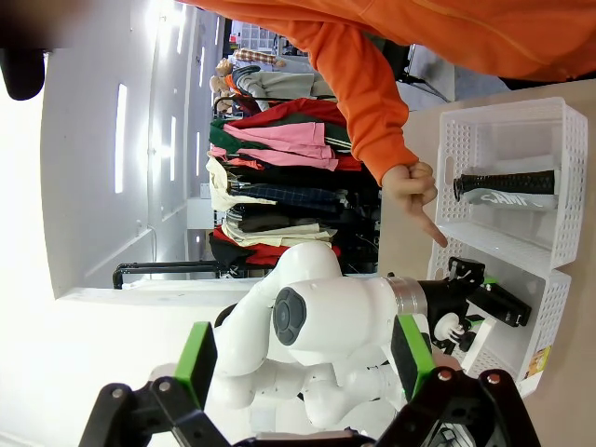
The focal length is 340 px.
- Tell me how far it is between the grey pouch seen at (507, 192) and the spot at pixel (509, 225).
(1) 0.064 m
(2) 0.018 m
(3) 0.120 m
(4) 0.034 m
- 3
- Let me know whether the grey pouch seen at (507, 192) is farther from the camera than 0.8 m.
(1) Yes
(2) No
- 2
- Which of the spot at pixel (493, 380) and the spot at pixel (105, 191) is the camera farther from?
(1) the spot at pixel (493, 380)
(2) the spot at pixel (105, 191)
- 2
